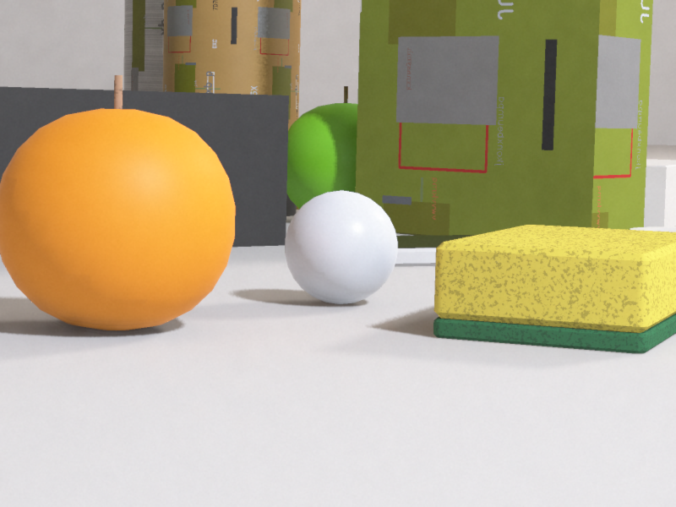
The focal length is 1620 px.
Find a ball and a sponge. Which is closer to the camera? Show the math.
Ball: pixel (340, 247), depth ≈ 54.9 cm
Sponge: pixel (558, 288), depth ≈ 47.4 cm
Depths: 47.4 < 54.9
Answer: sponge
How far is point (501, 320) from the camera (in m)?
0.482
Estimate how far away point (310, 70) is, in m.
3.919
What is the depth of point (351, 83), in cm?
395.9
